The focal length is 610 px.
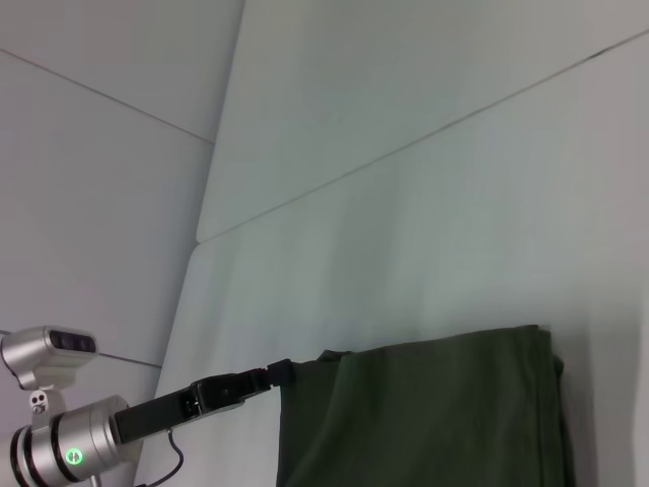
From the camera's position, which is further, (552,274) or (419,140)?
(419,140)

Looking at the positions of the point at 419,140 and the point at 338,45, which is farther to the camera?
the point at 338,45

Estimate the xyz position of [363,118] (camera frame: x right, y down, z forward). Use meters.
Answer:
(0.035, -0.137, 0.662)

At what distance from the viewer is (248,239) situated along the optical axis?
32.64 inches

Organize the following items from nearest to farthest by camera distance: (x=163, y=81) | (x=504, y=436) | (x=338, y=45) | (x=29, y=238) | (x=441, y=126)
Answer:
(x=504, y=436), (x=441, y=126), (x=338, y=45), (x=29, y=238), (x=163, y=81)

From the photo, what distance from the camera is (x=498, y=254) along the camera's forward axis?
43.9 cm

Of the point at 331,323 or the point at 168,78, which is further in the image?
the point at 168,78

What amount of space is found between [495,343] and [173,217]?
76.2 cm

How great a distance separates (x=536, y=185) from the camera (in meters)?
0.430

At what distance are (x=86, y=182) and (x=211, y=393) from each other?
1.938 feet

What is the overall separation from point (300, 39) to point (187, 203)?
35.1cm

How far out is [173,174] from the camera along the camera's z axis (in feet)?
3.468

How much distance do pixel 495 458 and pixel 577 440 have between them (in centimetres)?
4.6

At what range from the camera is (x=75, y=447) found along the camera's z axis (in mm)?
486

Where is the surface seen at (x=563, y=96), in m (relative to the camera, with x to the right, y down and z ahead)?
(0.163, -0.104, 0.436)

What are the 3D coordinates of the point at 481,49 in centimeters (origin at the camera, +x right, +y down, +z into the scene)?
(12.8, -16.8, 53.0)

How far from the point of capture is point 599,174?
0.390m

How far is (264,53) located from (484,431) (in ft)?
2.580

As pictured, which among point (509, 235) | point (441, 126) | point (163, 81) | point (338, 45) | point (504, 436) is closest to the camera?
point (504, 436)

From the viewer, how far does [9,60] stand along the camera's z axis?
3.045 feet

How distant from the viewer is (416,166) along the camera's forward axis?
554 mm

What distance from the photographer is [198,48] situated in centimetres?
112.3
